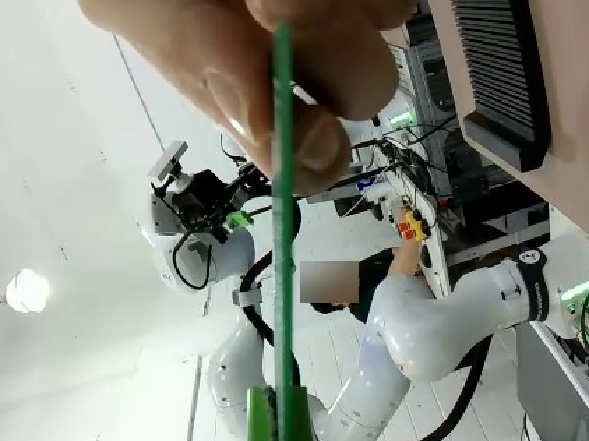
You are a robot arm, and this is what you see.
Depth check: which is nearer the camera, the surface at <20, 275> or the surface at <70, 39>? Answer in a sentence. -> The surface at <20, 275> is in front.
Depth check: which is nearer the camera, the surface at <127, 394> or the surface at <76, 117>? Answer in a sentence. -> The surface at <127, 394> is in front.
Depth check: which is nearer the camera, the surface at <78, 70> or the surface at <120, 409>? Answer in a sentence. -> The surface at <120, 409> is in front.
what depth is the surface at <136, 427> at
(in metres) No need to be exact. Tell me briefly. -> Approximately 3.4 m.
How far would I have to move to get from the surface at <76, 117> to the surface at <120, 409> in a straight line in metres? No need to be exact. Tell me briefly. -> 2.8 m
I need the actual distance from the surface at <78, 70> to the surface at <20, 275>, not the on-screen one. (in metres) No need to be exact. Answer in a sentence. -> That's roughly 2.1 m.
What's the straight distance from the surface at <136, 427> over to the surface at <127, 394> in metres? No need to be exact. Tell me briefly. -> Roughly 0.4 m.
